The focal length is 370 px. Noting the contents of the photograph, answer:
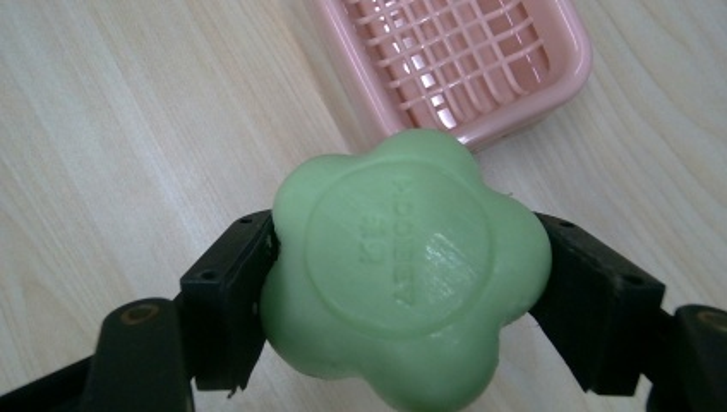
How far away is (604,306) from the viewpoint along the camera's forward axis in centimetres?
6.8

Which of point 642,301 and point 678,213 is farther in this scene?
point 678,213

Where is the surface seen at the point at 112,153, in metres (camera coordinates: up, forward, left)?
(0.023, 0.164, 0.111)

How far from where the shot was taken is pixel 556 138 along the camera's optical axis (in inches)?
6.55

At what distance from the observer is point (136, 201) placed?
16.2cm

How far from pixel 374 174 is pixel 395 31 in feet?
0.350

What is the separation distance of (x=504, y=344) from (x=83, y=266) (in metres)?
0.186

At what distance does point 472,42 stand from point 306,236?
124mm

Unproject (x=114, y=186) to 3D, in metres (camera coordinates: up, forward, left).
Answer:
(0.008, 0.163, 0.109)

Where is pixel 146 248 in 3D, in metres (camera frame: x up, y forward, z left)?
(-0.018, 0.161, 0.094)

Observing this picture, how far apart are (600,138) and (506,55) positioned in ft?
0.193

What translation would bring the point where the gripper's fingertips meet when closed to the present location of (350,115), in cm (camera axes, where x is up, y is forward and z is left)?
(4.6, 5.3, 1.4)

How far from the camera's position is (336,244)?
2.95 inches

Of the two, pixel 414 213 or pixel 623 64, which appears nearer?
pixel 414 213

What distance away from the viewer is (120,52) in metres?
0.167

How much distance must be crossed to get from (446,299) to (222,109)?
0.138 metres

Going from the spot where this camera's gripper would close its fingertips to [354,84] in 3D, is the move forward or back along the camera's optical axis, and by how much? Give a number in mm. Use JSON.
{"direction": "forward", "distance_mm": 28}

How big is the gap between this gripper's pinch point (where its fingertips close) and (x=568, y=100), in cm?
8.3

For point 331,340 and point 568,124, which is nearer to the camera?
point 331,340

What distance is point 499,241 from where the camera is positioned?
74 mm

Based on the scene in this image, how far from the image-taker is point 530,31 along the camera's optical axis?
15.0 centimetres

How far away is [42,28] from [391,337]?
0.208 meters

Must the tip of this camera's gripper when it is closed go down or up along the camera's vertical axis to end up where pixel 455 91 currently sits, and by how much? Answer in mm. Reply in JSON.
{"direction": "up", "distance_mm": 54}

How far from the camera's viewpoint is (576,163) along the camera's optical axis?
0.166m

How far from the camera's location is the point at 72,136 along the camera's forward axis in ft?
0.538
